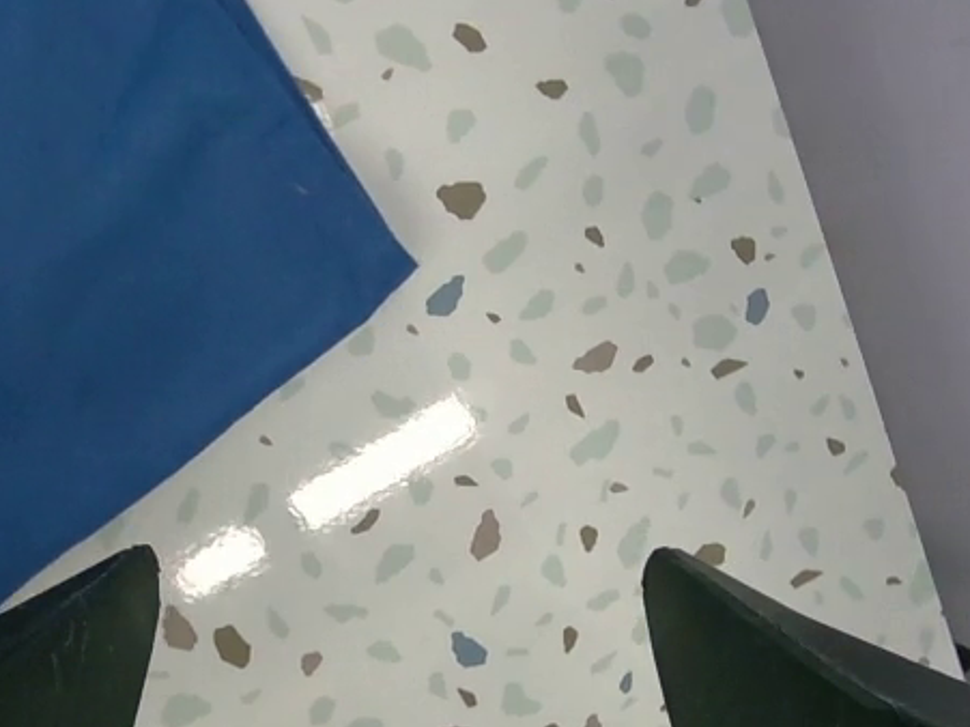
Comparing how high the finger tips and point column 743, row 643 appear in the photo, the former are higher.
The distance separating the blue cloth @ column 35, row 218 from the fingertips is 0.217m.
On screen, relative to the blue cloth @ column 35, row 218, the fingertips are lower.
